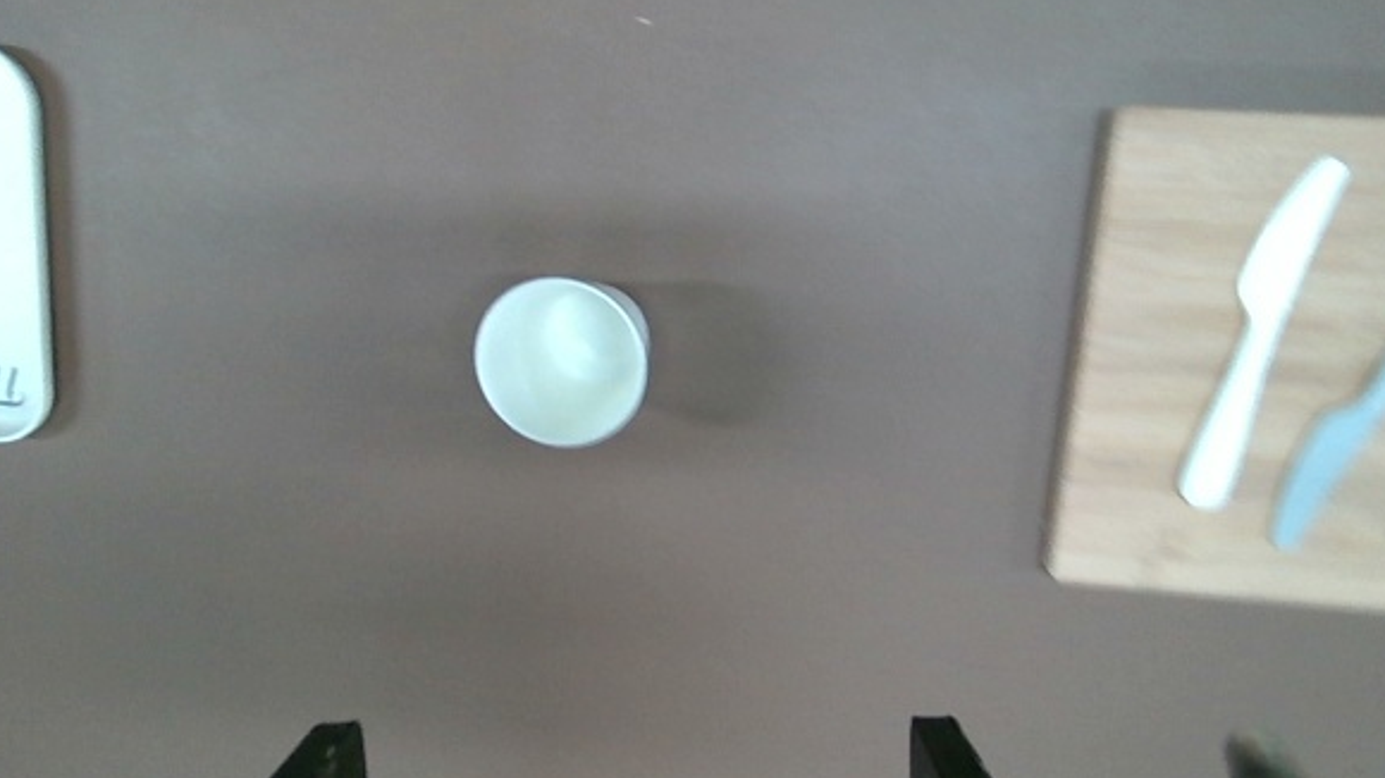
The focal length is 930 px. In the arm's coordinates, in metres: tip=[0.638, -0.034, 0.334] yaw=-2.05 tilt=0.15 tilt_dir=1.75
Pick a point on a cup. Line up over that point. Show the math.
Cup: at (562, 344)
Going straight down, the gripper lands at: (745, 379)
Gap right in the picture ≈ -0.093 m
Gap up in the picture ≈ 0.020 m
Picture right, in the arm's axes = (cos(yaw), sin(yaw)) = (cos(-2.05), sin(-2.05)) = (-0.461, -0.887)
Picture up, in the arm's axes = (-sin(yaw), cos(yaw)) = (0.887, -0.461)
Move = gap right · picture right + gap up · picture up = -0.093 · (-0.461, -0.887) + 0.020 · (0.887, -0.461) = (0.061, 0.073) m
New position = tip + move = (0.638, -0.034) + (0.061, 0.073) = (0.699, 0.039) m
Length of the move = √(0.061² + 0.073²) = 0.095 m
Already lined up (within 0.02 m)? 0.095 ≥ 0.02, so no
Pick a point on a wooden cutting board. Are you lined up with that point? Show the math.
Wooden cutting board: at (1195, 177)
Going straight down, the gripper lands at: (745, 379)
Gap right in the picture ≈ 0.213 m
Gap up in the picture ≈ 0.103 m
Picture right, in the arm's axes = (cos(yaw), sin(yaw)) = (cos(-2.05), sin(-2.05)) = (-0.461, -0.887)
Picture up, in the arm's axes = (-sin(yaw), cos(yaw)) = (0.887, -0.461)
Move = gap right · picture right + gap up · picture up = 0.213 · (-0.461, -0.887) + 0.103 · (0.887, -0.461) = (-0.007, -0.236) m
New position = tip + move = (0.638, -0.034) + (-0.007, -0.236) = (0.631, -0.270) m
Length of the move = √((-0.007)² + (-0.236)²) = 0.236 m
Lined up (within 0.02 m)? 0.236 ≥ 0.02, so no
